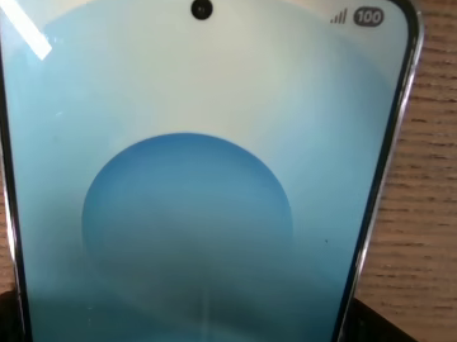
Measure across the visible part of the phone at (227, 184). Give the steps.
Real size ≈ 7.1 cm
Endpoints: (3, 177), (380, 189)
Apparent size = √((380 − 3)² + (189 − 177)²) = 377 px
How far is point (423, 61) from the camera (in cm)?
7.7
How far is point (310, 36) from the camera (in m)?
0.066
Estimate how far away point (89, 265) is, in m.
0.084
